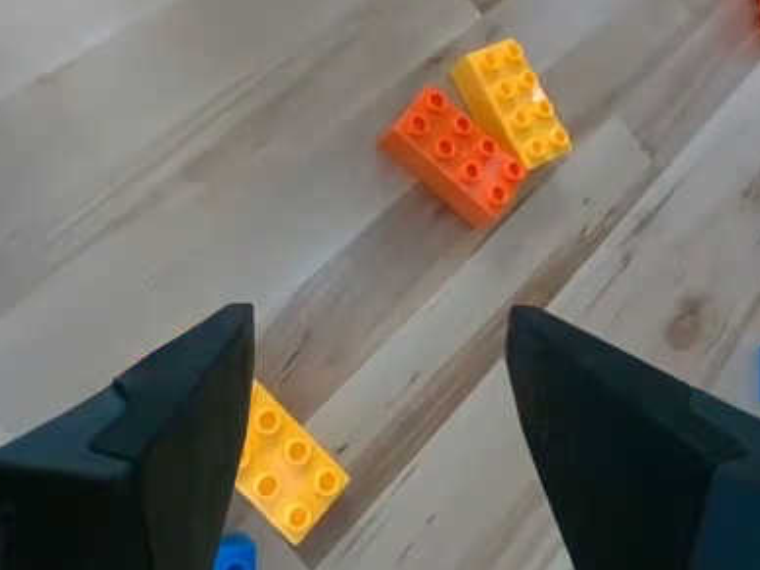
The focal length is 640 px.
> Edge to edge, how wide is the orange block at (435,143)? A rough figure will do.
3 cm
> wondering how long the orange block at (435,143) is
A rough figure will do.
6 cm
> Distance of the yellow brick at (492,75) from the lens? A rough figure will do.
31 cm
